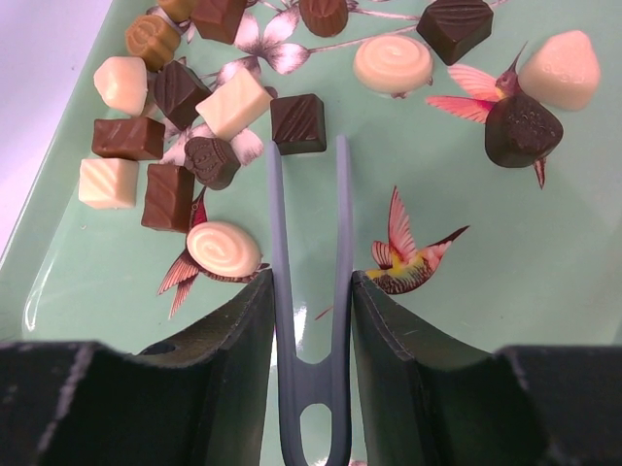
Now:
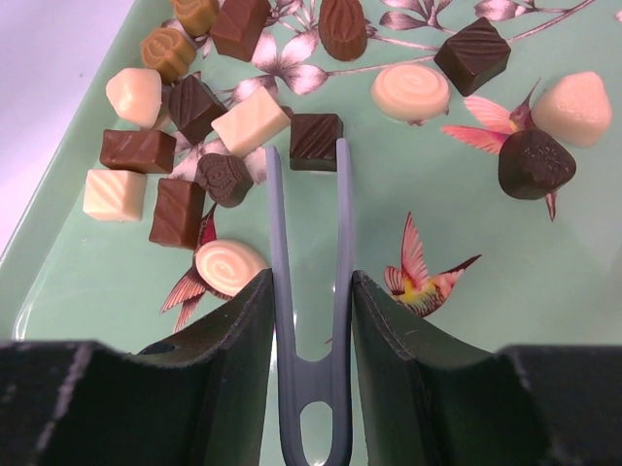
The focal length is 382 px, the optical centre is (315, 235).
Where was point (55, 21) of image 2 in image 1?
[45, 16]
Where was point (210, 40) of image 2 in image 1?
[193, 24]
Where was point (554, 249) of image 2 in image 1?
[544, 216]
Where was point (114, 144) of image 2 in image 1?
[104, 133]
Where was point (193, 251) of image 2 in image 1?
[186, 234]
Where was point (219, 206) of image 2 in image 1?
[208, 189]
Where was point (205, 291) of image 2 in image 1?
[198, 273]
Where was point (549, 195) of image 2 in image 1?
[538, 162]
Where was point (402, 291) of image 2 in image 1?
[390, 265]
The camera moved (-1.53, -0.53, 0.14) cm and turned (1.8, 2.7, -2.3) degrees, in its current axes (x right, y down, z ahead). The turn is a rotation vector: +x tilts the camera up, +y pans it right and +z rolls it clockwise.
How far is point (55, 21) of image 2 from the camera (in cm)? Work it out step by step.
Match in image 1: (45, 16)
Lens distortion: small
Without the rotation = (45, 16) rotated by (-1.8, -2.7, 2.3) degrees = (31, 13)
Shift in x = 31 - 55 = -24 px
Pixels from centre = 31 - 315 = -284 px
Depth = (focal length × move right - pixels from centre × move ahead) / shift = (382 × (-1.53) - (-284) × 0.14) / (-24) = (-584.46 - (-39.76)) / (-24) = -544.7 / (-24) = 22.7 cm
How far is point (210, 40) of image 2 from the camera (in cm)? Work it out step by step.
Match in image 1: (193, 24)
Lens distortion: small
Without the rotation = (193, 24) rotated by (-1.8, -2.7, 2.3) degrees = (184, 31)
Shift in x = 184 - 210 = -26 px
Pixels from centre = 184 - 315 = -131 px
Depth = (focal length × move right - pixels from centre × move ahead) / shift = (382 × (-1.53) - (-131) × 0.14) / (-26) = (-584.46 - (-18.34)) / (-26) = -566.12 / (-26) = 21.8 cm
